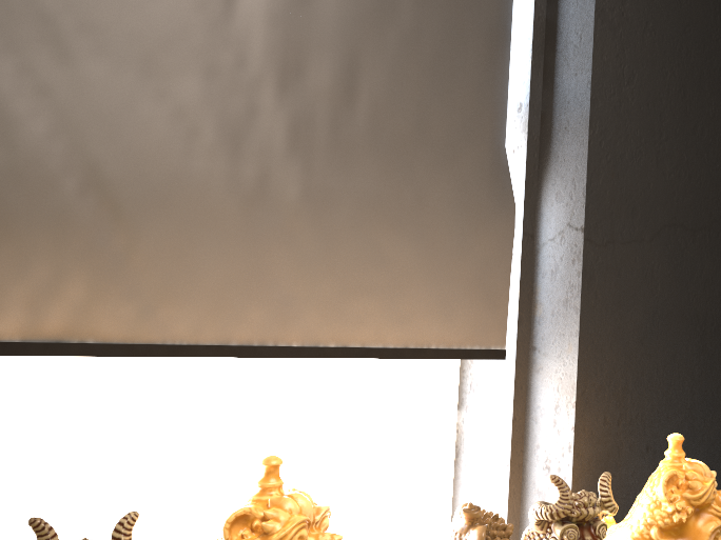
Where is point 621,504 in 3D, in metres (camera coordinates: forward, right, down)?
(2.69, 0.76, 0.68)

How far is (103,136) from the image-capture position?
7.07ft

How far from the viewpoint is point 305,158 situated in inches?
94.8

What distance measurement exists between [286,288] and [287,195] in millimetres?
238

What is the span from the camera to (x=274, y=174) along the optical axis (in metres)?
2.36

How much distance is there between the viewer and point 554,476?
2042mm

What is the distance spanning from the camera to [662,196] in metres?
2.76

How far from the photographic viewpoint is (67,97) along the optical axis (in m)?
2.12

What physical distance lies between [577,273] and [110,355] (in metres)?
1.27

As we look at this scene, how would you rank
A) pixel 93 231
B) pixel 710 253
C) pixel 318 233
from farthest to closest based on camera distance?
pixel 710 253 > pixel 318 233 > pixel 93 231

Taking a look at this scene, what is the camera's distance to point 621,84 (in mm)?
2666

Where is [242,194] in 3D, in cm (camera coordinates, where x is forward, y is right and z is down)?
(232, -29, -19)

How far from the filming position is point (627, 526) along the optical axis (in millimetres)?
2215

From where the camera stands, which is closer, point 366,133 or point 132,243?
point 132,243

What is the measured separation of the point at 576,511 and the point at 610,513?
0.32 feet

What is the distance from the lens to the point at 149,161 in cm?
221

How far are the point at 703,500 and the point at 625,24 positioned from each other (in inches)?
53.8

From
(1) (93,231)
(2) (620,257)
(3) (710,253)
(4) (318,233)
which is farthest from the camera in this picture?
(3) (710,253)

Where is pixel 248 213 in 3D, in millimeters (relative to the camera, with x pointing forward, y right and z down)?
(2333, -277, -142)

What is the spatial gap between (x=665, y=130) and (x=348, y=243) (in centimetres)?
106

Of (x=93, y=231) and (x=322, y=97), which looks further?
(x=322, y=97)

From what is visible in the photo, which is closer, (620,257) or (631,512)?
(631,512)

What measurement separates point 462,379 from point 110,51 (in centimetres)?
149
